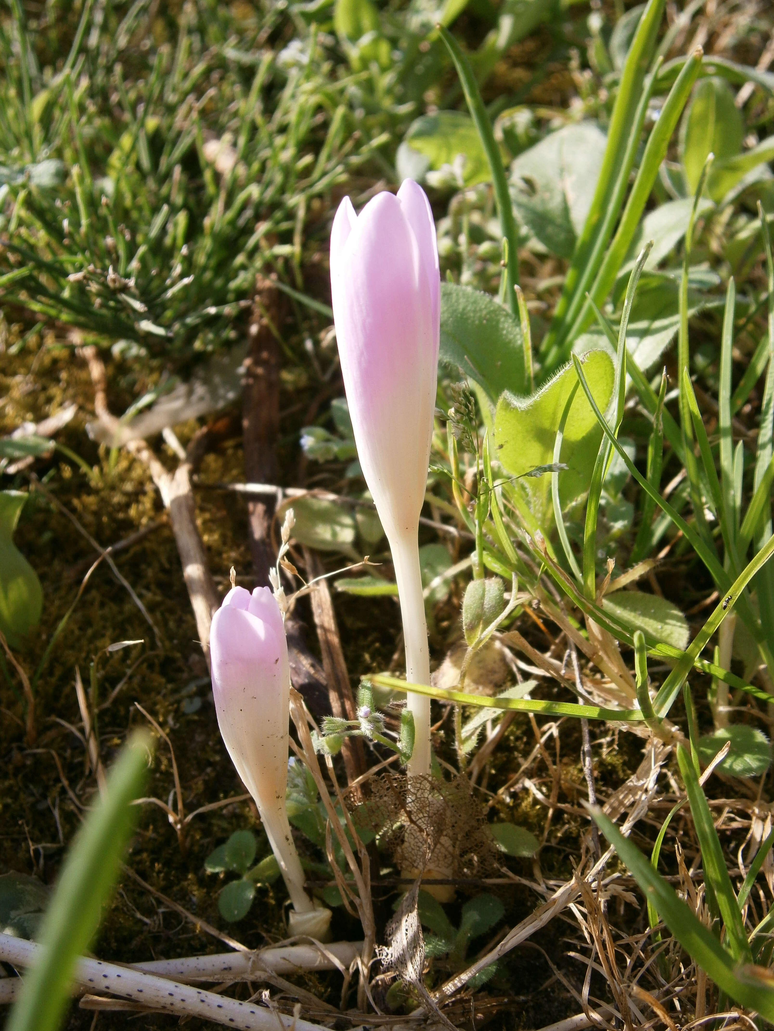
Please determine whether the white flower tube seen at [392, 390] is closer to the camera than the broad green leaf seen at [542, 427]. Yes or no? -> Yes
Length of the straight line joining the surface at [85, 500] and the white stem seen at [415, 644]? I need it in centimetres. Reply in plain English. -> Somewhere around 14.5 cm.
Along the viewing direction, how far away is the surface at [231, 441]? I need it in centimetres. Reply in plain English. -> I'd say 37.4 cm.
